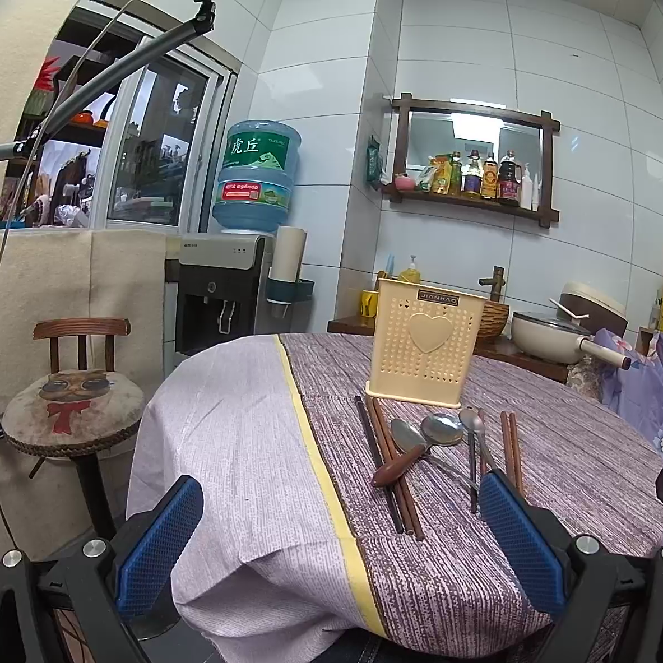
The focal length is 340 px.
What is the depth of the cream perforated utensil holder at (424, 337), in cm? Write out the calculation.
Actual size ≈ 12.9 cm
Opposite edges: (374, 336), (472, 352)
Apparent size = √((472 - 374)² + (352 - 336)²) = 99 px
Depth = focal length × actual size / apparent size = 340 × 12.9 / 99 = 44.3 cm
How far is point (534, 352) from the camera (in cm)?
93.0
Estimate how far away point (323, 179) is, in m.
1.05
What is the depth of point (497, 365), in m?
0.75
